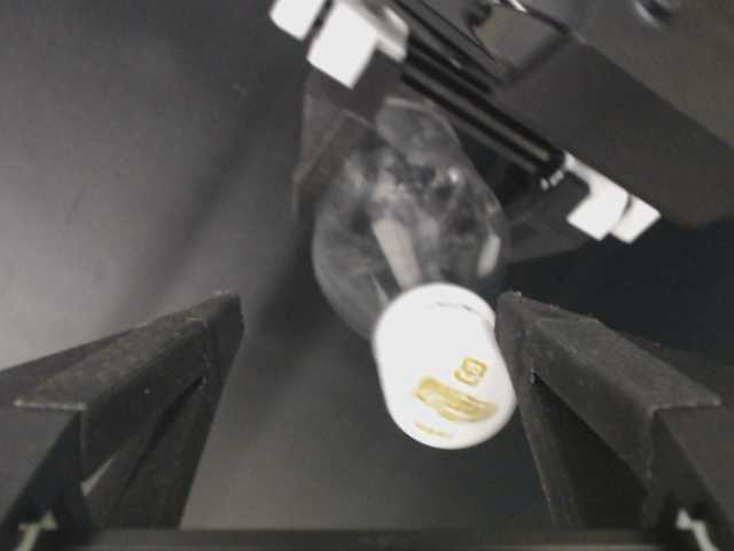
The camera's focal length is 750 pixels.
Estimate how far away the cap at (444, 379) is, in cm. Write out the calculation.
Physical span ≈ 4.0 cm
Opposite edges: (421, 286), (462, 447)
Span in pixels = √((462 - 421)² + (447 - 286)²) = 166 px
Depth = focal length · physical span / span in pixels = 750 · 4.0 / 166 = 18.1 cm
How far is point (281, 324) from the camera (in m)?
0.376
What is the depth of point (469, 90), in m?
0.244
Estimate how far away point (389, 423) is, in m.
0.405
